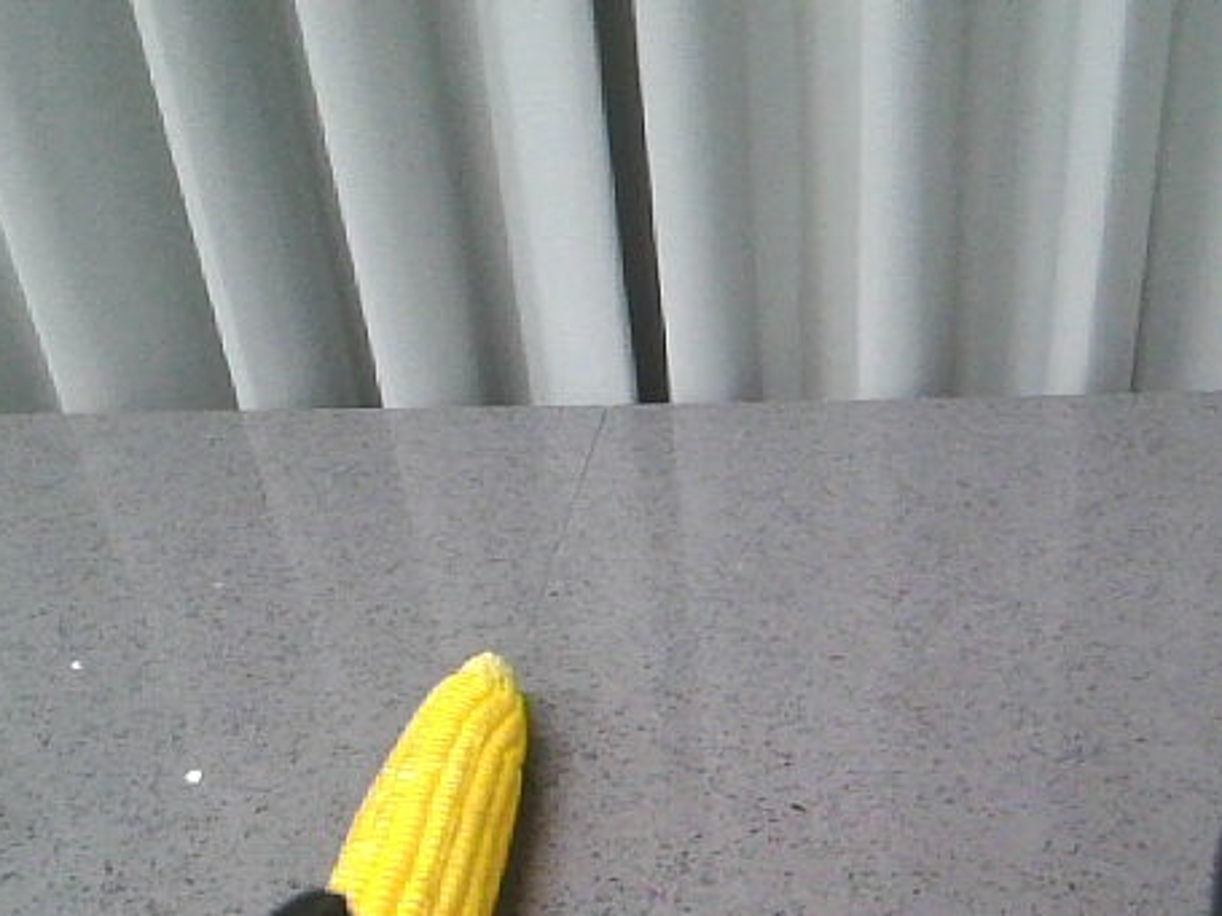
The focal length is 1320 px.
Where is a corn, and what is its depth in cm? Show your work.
Position in the image: (423, 860)
Endpoints: (350, 831), (504, 872)
Span in the image = √((504 - 350)² + (872 - 831)²) = 159 px
True span ≈ 4.9 cm
Distance = focal length × true span / span in the image = 1320 × 4.9 / 159 = 40.7 cm
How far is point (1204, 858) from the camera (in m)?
0.451
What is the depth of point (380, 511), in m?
0.688
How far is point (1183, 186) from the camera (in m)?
0.742
